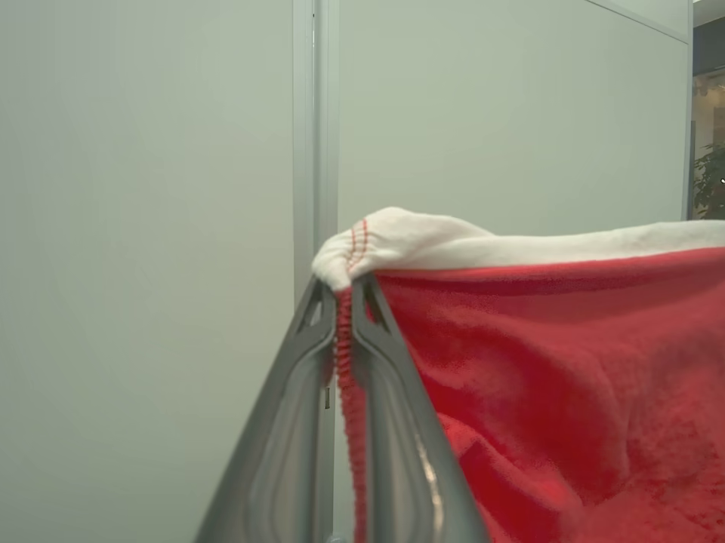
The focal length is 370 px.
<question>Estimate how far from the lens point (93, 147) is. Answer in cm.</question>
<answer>40</answer>
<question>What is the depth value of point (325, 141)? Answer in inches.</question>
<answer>21</answer>
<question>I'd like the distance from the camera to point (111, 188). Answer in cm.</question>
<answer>41</answer>
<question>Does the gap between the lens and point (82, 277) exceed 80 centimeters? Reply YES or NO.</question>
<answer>NO</answer>
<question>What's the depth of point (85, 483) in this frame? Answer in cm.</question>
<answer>42</answer>
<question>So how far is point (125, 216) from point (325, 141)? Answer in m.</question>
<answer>0.29</answer>
